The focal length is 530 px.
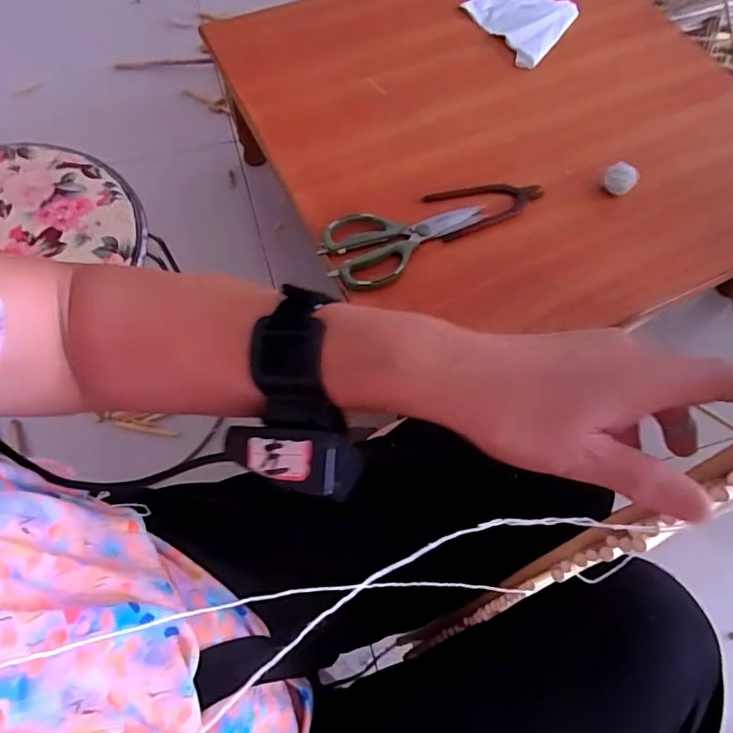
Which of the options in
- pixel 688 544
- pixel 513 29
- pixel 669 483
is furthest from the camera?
pixel 513 29

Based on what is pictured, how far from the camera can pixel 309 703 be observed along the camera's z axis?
329 millimetres

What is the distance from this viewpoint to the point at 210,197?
40.41 inches

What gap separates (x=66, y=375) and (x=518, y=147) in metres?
0.632

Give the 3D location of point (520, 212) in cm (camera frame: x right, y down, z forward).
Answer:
(19.1, -19.1, 66.2)

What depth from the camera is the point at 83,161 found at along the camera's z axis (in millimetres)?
583

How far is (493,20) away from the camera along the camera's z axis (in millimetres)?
833

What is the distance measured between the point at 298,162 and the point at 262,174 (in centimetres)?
34.2

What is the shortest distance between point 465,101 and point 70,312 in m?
0.662

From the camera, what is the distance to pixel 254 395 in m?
0.273

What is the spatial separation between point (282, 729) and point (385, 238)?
49.5 centimetres

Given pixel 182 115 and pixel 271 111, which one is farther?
pixel 182 115

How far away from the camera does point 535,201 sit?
0.669m

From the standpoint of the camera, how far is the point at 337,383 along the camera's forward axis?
0.812ft

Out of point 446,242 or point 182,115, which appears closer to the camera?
point 446,242

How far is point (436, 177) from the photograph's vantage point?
2.258 ft

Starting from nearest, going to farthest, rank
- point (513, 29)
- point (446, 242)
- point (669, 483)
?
point (669, 483), point (446, 242), point (513, 29)

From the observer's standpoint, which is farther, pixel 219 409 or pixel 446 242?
pixel 446 242

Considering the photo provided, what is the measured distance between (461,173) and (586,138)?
0.626ft

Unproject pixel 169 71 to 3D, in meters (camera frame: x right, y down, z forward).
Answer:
(-0.412, -0.618, 1.143)

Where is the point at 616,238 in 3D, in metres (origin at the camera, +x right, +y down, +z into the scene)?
(0.313, -0.159, 0.660)

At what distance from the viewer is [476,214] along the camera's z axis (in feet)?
2.154

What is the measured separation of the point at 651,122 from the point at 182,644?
0.842m
